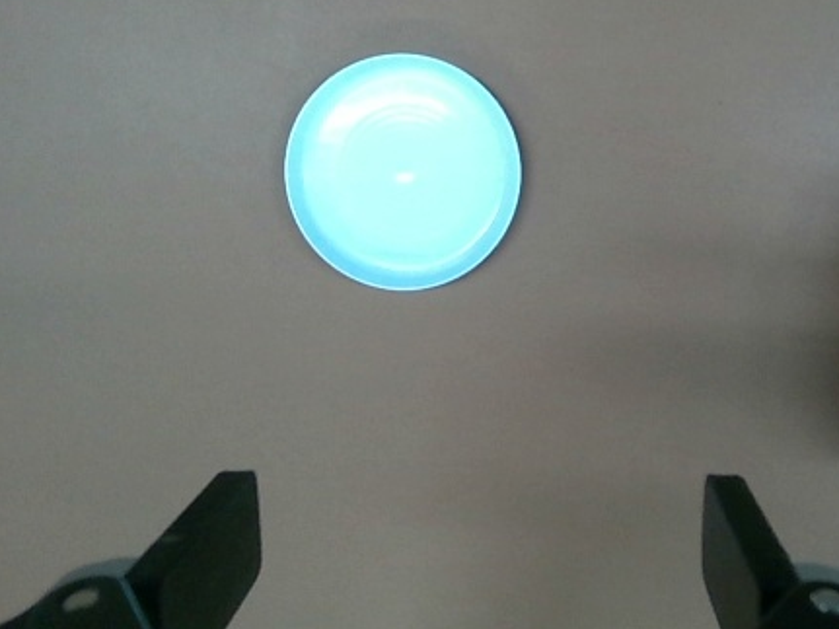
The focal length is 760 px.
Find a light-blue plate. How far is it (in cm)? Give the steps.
Position in the image: (401, 164)
Edge pixels: (285, 172), (520, 172)
Apparent size = 520 − 285 = 235 px
True size ≈ 18.7 cm
Depth = focal length × true size / apparent size = 760 × 18.7 / 235 = 60.5 cm
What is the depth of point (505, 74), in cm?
60.4
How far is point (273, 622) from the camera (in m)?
0.65
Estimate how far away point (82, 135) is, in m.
0.61
